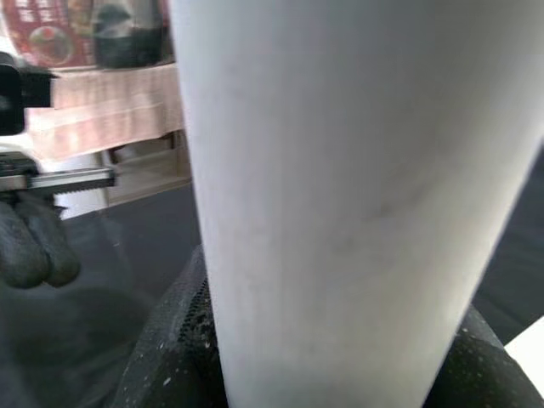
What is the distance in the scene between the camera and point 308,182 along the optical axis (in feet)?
0.151

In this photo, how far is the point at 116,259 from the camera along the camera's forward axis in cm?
39.8

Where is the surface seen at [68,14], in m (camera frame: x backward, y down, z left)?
(-0.828, -0.447, 0.490)

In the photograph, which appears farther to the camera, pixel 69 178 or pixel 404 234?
pixel 69 178

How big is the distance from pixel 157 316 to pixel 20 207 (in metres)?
0.157

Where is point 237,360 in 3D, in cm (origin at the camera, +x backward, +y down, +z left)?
(-6.0, 2.8, 0.6)

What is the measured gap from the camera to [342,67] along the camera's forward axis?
39mm

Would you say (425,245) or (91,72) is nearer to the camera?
(425,245)

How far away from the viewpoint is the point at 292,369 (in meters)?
0.060

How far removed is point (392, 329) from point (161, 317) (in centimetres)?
4.2

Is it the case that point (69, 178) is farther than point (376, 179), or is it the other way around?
point (69, 178)

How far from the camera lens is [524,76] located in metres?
0.040

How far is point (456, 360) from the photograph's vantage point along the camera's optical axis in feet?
0.210

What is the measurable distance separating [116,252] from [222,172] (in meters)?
0.404

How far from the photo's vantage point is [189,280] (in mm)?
74

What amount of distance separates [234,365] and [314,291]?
0.021 metres

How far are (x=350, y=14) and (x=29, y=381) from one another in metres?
0.356

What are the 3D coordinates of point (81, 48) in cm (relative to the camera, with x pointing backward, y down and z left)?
(-87.3, -38.6, 48.5)

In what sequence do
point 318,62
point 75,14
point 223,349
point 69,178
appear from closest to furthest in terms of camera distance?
point 318,62 → point 223,349 → point 69,178 → point 75,14

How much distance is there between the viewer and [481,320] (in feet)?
0.223

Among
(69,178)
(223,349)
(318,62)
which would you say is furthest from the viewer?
(69,178)

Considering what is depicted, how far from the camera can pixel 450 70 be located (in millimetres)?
38

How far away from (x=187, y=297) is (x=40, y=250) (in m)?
0.135
